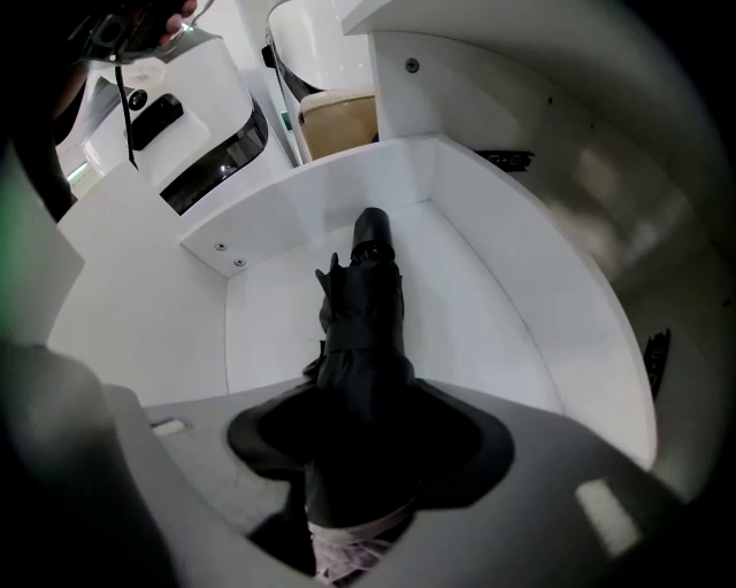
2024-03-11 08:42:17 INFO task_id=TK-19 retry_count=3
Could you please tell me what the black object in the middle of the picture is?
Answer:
A folded umbrella
Would you say the spot at pixel (489, 287) is behind the umbrella near (366, 322), depth-wise, from the camera's view? Write 1 for yes and 0 for no.
Answer:
1
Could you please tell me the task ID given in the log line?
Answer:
TK-19
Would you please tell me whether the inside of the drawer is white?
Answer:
Yes, it is.
Out of the spot at pixel (472, 182) and the spot at pixel (307, 210), which one is the farther away?
Answer:
The spot at pixel (307, 210).
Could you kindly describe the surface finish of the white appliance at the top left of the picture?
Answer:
Smooth and glossy
